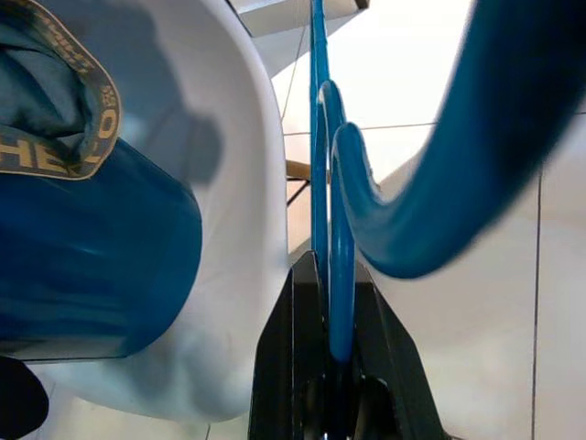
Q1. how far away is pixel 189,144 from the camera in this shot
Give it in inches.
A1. Pixel 189,144 sits about 17.6 inches away.

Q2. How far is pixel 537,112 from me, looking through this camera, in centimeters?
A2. Roughly 7.0 centimeters from the viewpoint.

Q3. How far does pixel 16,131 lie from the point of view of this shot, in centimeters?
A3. It's 20.7 centimeters away.

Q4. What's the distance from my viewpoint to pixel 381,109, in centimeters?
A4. Estimated at 79.7 centimeters.

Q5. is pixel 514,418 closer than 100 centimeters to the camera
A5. Yes.

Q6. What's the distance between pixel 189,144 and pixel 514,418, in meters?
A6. They're about 0.601 meters apart.

